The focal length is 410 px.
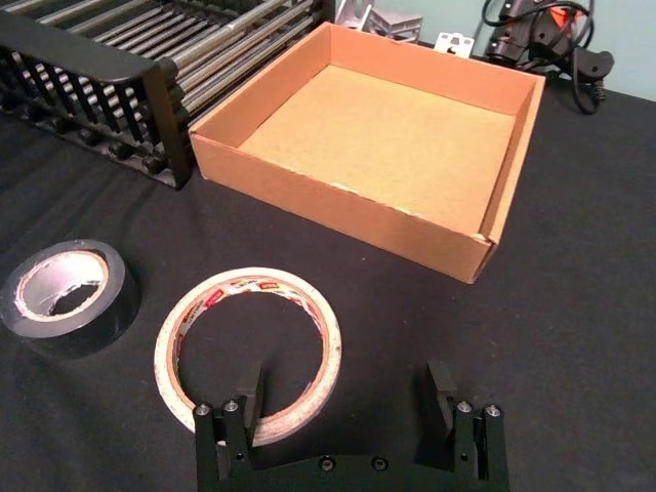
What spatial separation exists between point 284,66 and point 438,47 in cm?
16.8

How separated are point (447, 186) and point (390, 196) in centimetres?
4.5

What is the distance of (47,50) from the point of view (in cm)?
22.4

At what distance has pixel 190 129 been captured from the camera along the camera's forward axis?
0.847ft

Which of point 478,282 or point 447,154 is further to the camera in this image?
point 447,154

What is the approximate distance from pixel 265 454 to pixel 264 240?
0.124m

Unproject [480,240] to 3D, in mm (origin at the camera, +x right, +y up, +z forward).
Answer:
(78, 6, 211)

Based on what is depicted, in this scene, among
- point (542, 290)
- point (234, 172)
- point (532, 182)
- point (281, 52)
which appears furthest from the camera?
point (281, 52)

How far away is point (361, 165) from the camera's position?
0.303 meters

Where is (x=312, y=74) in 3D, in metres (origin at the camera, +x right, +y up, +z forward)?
(-0.017, 0.167, 0.378)

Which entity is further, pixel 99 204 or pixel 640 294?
pixel 99 204

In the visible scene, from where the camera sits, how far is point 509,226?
27.2 centimetres

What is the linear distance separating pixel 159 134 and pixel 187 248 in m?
0.073

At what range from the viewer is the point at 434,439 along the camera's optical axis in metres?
0.185

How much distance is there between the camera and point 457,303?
23.1cm

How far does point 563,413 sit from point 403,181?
174 mm

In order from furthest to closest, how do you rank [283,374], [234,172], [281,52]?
[281,52], [234,172], [283,374]

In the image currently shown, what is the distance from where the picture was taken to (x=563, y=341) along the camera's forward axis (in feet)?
0.716

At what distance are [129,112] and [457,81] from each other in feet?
0.889

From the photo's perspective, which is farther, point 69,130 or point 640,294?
point 69,130

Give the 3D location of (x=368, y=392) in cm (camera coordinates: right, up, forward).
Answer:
(1.9, -6.8, 19.7)

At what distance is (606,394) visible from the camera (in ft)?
0.658

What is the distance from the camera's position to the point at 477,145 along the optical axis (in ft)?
1.072
